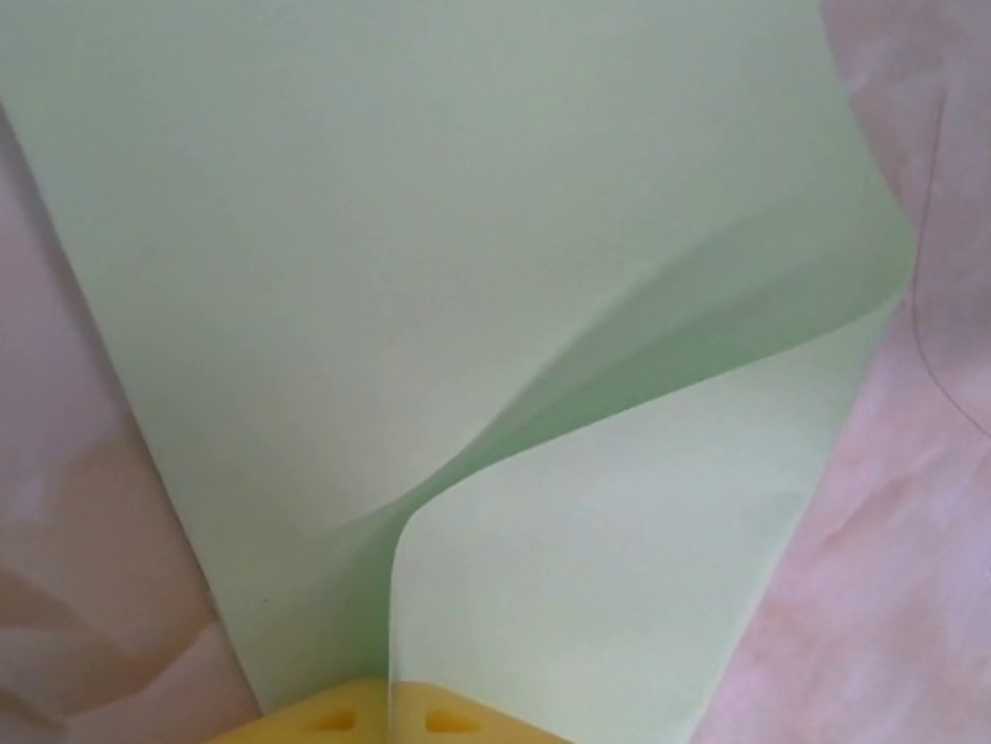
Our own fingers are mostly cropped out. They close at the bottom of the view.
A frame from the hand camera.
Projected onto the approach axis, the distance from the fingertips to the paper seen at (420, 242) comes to 0.6 in.
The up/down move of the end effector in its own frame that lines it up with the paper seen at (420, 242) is 2.1 in up.
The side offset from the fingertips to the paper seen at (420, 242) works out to 0.1 in right.
